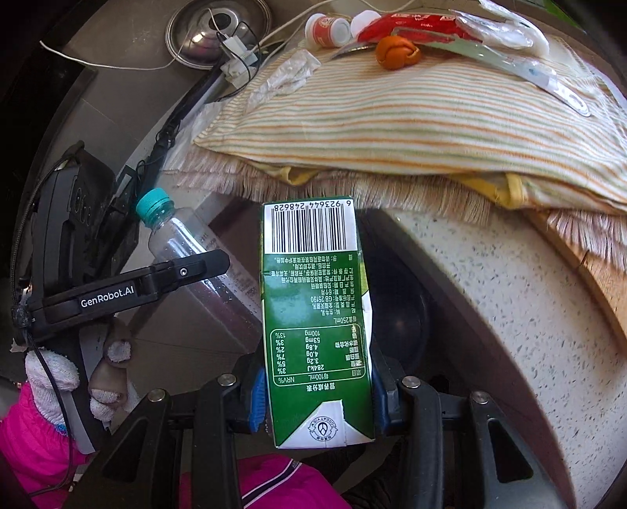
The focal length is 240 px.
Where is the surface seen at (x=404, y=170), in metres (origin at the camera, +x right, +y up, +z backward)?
(0.052, 0.059, -0.126)

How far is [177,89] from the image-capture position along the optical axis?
1.476 ft

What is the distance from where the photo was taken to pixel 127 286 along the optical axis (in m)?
0.102

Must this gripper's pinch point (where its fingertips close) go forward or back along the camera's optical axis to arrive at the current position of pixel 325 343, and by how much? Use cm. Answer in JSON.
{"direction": "back", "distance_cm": 4.0}

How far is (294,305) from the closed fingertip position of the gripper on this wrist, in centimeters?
4.5

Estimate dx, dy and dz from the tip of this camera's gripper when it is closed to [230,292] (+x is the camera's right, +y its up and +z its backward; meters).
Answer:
(-0.070, 0.019, -0.059)

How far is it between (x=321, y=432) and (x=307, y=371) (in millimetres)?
27

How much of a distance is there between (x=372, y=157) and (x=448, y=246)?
0.237ft

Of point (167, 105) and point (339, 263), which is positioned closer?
point (339, 263)

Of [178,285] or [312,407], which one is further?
[178,285]

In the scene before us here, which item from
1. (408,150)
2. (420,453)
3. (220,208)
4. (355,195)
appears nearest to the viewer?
(420,453)

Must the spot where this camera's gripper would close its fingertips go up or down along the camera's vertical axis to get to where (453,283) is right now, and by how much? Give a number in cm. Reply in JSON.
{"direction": "up", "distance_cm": 3.0}

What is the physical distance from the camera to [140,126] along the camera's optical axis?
465mm

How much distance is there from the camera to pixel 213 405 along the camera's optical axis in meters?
0.063

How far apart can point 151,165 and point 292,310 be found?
43.5 centimetres

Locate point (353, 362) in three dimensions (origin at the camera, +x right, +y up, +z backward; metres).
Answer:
(0.015, -0.035, -0.088)

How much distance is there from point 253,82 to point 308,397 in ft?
1.387

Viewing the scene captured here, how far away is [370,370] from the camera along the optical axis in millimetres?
87

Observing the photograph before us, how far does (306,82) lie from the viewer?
0.217 m

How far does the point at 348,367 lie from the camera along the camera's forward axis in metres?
0.087

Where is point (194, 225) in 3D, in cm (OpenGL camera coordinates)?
(-9.9, 3.7, -17.7)

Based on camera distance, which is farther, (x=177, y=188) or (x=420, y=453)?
(x=177, y=188)

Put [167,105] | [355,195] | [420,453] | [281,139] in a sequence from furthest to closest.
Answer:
[167,105]
[281,139]
[355,195]
[420,453]

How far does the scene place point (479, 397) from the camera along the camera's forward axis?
63 millimetres

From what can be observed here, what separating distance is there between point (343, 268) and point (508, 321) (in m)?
0.087

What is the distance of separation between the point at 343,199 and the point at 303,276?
0.035m

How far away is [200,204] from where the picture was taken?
0.783 ft
